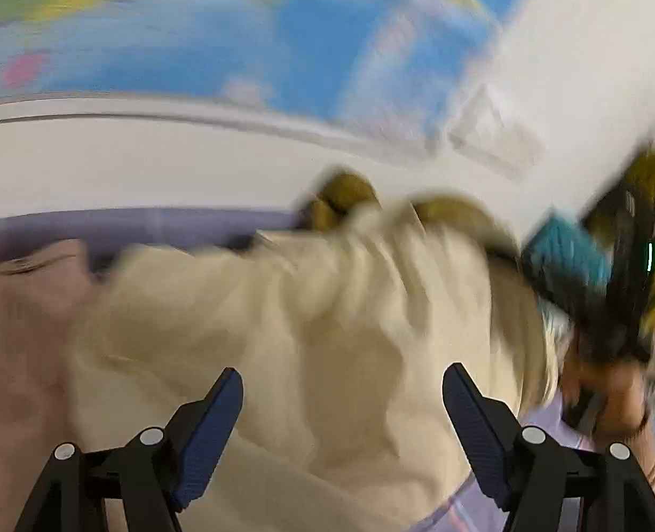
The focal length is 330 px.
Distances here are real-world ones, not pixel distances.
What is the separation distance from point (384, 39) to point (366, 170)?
161mm

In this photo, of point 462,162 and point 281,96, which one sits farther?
point 462,162

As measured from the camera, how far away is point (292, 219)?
1.230 ft

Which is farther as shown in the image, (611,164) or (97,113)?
(611,164)

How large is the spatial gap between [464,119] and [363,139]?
0.481ft

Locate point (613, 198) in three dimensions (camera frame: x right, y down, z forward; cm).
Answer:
(97.8, -25.1, 80.3)

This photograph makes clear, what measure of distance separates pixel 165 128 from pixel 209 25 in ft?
0.305

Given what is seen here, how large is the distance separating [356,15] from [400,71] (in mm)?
81

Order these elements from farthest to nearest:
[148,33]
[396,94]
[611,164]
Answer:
[611,164]
[396,94]
[148,33]

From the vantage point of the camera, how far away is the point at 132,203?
0.270 metres

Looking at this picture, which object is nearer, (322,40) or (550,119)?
(322,40)

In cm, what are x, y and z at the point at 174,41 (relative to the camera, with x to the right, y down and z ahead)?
(-11.2, -16.5, 18.0)

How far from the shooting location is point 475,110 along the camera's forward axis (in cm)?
36.0

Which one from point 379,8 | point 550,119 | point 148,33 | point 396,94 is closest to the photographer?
point 148,33

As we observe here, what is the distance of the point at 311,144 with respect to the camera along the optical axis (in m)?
0.318

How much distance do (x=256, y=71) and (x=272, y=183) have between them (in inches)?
4.97

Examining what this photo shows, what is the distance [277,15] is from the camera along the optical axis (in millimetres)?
198

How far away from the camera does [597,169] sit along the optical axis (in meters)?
0.687

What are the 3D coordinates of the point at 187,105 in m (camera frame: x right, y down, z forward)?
(-0.115, -0.131, 0.229)

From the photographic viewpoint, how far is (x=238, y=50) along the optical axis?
0.691 ft

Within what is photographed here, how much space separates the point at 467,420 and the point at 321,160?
11.94 inches

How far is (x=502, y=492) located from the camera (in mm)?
57

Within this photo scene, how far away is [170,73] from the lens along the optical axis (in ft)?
0.655
